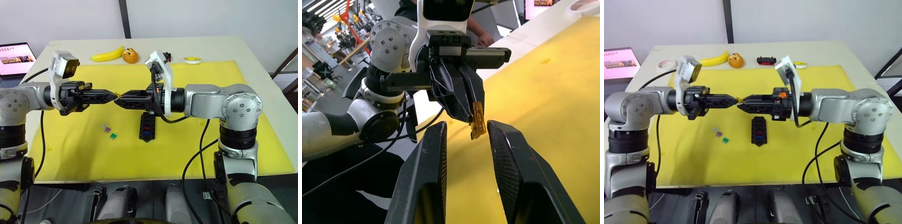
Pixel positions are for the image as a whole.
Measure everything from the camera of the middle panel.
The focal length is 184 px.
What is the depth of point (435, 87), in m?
0.146
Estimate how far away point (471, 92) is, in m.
0.118
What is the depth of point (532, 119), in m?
0.322
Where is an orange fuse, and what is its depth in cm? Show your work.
Position in the image: (478, 119)
Edge pixels: (478, 101), (478, 137)
Span in the image = 137 − 101 = 36 px
True span ≈ 2.1 cm
Distance from the camera = focal length × true span / span in the image = 184 × 2.1 / 36 = 10.7 cm
